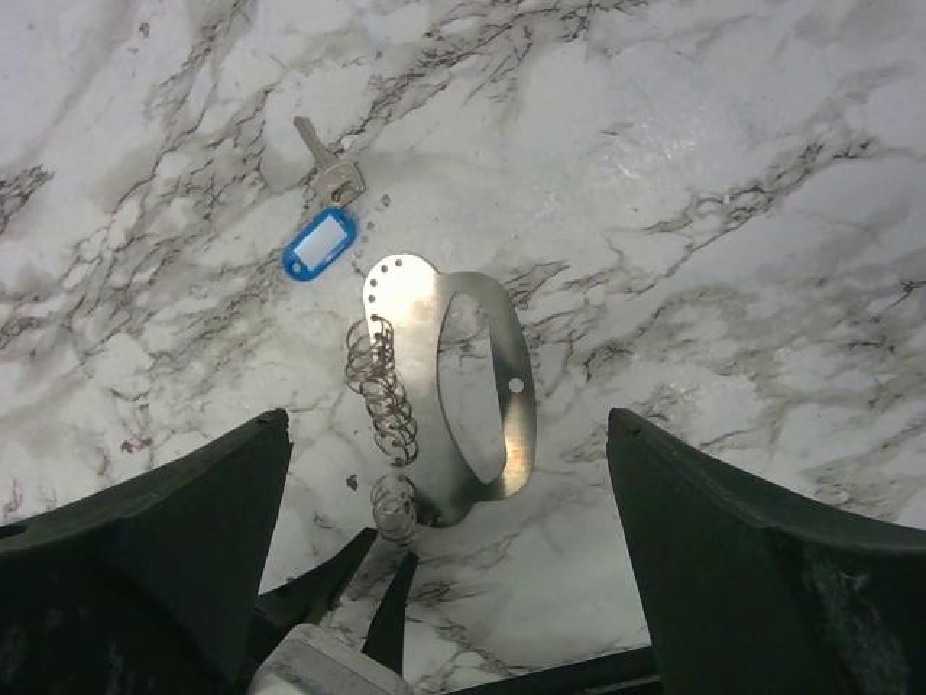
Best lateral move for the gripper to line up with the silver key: left.
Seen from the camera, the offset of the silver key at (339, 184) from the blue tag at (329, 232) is 0.6 centimetres right, 2.5 centimetres up and 0.2 centimetres back.
